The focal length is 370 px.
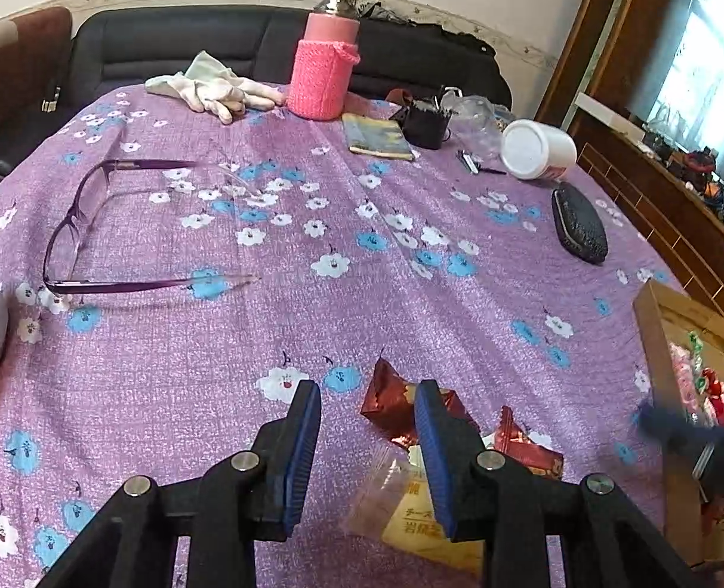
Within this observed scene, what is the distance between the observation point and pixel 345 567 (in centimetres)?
12.9

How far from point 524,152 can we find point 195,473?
515 mm

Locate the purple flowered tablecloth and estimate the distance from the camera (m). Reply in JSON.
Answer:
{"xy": [311, 310], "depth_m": 0.227}

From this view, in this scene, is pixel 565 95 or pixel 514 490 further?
pixel 565 95

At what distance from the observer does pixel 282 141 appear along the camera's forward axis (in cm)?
38.6

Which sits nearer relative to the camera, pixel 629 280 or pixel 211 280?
pixel 211 280

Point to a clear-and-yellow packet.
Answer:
[418,519]

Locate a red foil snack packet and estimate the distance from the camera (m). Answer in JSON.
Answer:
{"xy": [391, 400], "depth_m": 0.167}

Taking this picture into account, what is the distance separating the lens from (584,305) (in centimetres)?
30.1

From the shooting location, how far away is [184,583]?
105 mm

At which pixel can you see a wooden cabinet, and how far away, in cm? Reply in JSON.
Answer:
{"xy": [668, 203], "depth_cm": 78.4}

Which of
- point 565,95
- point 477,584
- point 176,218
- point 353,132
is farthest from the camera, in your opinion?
point 565,95

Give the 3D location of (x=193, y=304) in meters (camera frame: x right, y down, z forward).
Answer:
(-0.103, 0.007, 0.208)

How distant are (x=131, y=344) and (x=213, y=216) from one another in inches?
4.89

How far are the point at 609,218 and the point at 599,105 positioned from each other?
91.4 cm

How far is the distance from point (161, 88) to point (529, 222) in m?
0.531

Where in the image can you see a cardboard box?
[664,323]

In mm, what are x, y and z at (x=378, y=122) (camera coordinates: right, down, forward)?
(22, -237, 469)

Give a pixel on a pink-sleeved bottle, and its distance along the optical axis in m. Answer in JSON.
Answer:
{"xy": [323, 65], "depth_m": 0.398}

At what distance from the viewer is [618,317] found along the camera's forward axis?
30.6 cm

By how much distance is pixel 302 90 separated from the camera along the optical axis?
42.3 cm

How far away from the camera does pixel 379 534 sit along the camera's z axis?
138 millimetres

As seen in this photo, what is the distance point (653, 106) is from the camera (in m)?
1.016
